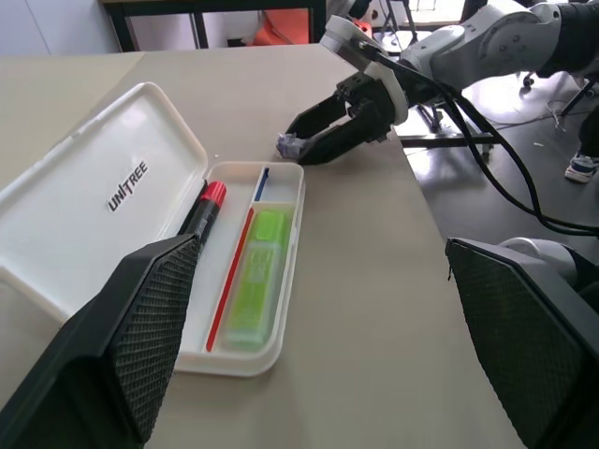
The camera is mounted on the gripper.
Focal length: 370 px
Width of the lime-green highlighter please. Tell me briefly.
Best guess: 2.8cm.

what is distance of the lime-green highlighter to the camera
Answer in a sentence.
The depth is 21.6cm.

